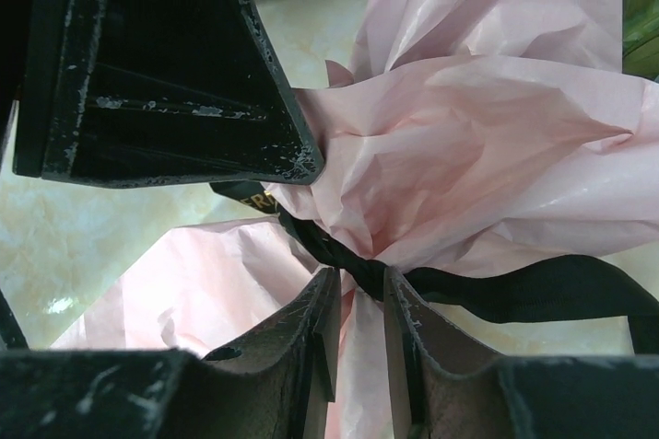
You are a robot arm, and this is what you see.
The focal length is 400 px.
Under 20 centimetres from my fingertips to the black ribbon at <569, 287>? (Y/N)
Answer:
Y
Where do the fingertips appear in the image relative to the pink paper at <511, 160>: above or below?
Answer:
below
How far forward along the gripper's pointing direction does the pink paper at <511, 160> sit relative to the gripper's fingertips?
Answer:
26 millimetres
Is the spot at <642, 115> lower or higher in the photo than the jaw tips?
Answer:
higher
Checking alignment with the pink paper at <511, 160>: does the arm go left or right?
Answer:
right
